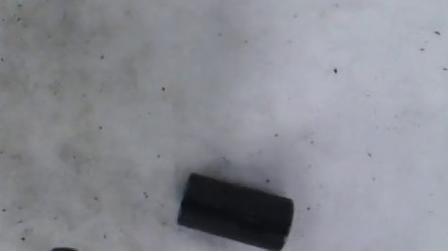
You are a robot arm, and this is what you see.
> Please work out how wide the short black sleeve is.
1.7 cm
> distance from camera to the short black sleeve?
14.6 cm
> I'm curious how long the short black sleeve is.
3.4 cm
